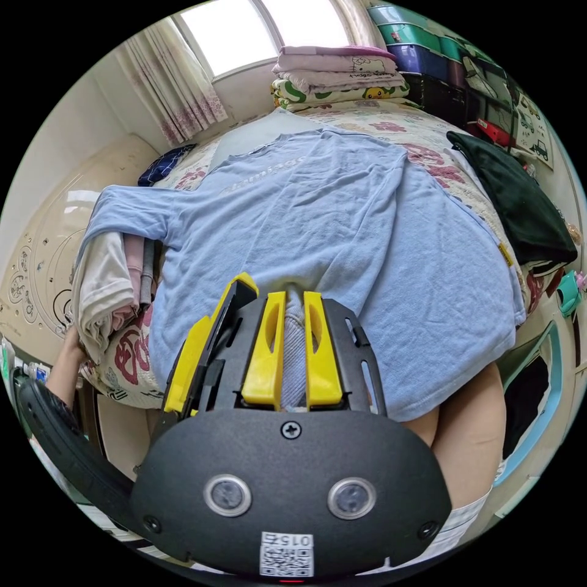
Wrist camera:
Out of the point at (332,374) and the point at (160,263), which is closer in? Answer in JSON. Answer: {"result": "point at (332,374)"}
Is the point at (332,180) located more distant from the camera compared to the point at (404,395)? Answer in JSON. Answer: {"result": true}
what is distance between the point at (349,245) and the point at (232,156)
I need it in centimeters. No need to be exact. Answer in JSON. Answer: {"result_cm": 55}
